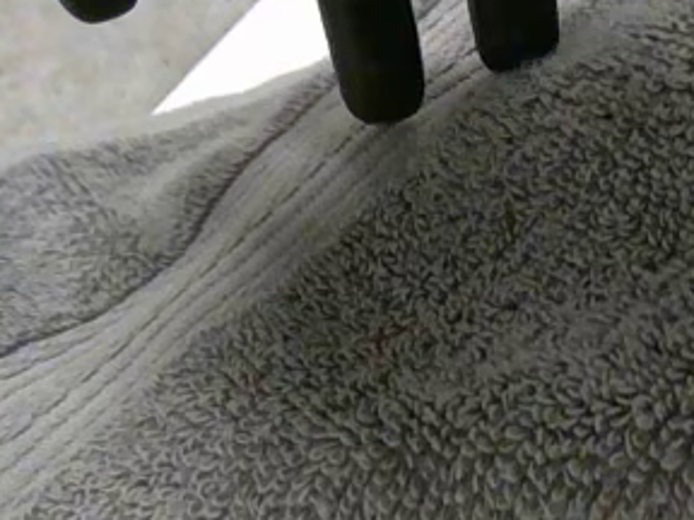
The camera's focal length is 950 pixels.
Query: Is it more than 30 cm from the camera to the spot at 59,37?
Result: yes
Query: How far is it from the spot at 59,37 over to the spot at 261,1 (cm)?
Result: Looks like 17.2 cm.
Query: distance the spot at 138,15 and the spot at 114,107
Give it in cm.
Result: My estimate is 7.7 cm.
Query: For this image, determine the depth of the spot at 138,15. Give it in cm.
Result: Looks like 72.2 cm.
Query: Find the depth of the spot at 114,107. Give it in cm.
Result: It's roughly 69.4 cm from the lens.
